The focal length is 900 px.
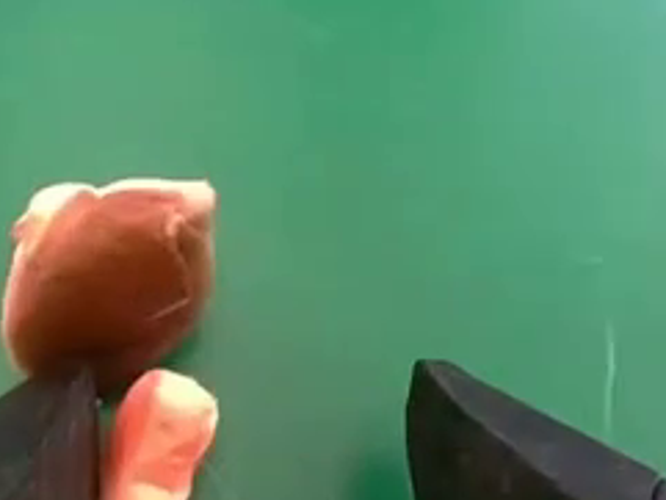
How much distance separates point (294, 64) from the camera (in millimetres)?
146

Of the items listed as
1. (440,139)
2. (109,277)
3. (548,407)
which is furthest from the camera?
(440,139)

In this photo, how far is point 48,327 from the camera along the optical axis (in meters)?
0.099

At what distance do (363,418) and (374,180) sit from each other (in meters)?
0.038

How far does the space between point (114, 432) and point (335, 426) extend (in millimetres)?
27

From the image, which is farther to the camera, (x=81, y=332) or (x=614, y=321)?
(x=614, y=321)

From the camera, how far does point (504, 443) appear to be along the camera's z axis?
87 mm

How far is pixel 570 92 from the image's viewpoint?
0.157 m

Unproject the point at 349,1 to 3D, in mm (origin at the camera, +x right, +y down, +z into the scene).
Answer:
(2, -43, 157)

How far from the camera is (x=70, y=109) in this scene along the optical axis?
130mm

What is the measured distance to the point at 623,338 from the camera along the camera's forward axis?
0.131 metres

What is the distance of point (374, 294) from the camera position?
0.125 m

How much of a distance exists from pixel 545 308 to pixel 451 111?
3.6 cm

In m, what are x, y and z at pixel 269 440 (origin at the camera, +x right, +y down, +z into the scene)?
(-0.008, 0.023, 0.109)

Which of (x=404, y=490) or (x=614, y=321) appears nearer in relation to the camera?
(x=404, y=490)

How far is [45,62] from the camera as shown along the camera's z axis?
0.134 meters

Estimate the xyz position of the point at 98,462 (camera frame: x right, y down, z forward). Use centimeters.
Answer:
(-2.7, 2.5, 10.1)

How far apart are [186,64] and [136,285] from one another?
0.052 metres

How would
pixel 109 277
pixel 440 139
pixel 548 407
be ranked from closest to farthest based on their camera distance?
pixel 109 277
pixel 548 407
pixel 440 139

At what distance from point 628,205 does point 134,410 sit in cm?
8.4

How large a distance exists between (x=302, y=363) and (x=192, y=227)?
0.082ft

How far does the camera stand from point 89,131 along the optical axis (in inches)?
5.04

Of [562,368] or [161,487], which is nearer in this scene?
[161,487]
